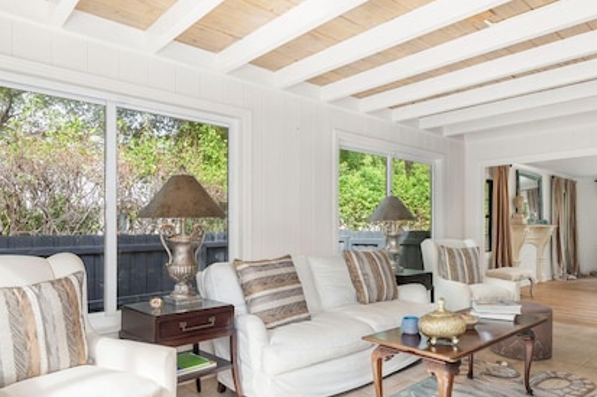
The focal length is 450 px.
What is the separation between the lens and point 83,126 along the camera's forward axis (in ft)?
10.6

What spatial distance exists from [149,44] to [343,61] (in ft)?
4.30

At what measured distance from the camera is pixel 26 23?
9.66 feet

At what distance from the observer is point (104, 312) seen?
10.3ft

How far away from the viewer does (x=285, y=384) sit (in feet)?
8.37

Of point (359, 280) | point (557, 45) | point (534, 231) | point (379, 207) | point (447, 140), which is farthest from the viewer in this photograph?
point (534, 231)

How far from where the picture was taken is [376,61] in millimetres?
3617

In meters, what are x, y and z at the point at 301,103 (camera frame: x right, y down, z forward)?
(0.05, -0.86, 4.19)

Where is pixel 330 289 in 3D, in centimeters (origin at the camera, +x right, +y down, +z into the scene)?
(26, 72, 347)

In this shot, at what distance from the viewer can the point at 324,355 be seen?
2673mm

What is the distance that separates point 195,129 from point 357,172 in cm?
179

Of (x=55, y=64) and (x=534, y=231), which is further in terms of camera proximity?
(x=534, y=231)

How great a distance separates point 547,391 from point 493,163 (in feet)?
11.7

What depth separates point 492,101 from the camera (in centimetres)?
422

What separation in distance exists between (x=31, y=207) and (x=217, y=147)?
1.34 metres

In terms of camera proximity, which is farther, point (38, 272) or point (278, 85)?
point (278, 85)

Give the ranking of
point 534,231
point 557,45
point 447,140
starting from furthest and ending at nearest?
1. point 534,231
2. point 447,140
3. point 557,45

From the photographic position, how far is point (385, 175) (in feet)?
16.6

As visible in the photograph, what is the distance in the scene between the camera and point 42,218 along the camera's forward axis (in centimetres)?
303

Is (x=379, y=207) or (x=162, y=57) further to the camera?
(x=379, y=207)

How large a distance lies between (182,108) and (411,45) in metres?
1.76

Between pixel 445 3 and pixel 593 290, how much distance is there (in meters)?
6.74

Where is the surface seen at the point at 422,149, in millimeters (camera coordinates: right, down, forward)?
(1525, -592, 5345)
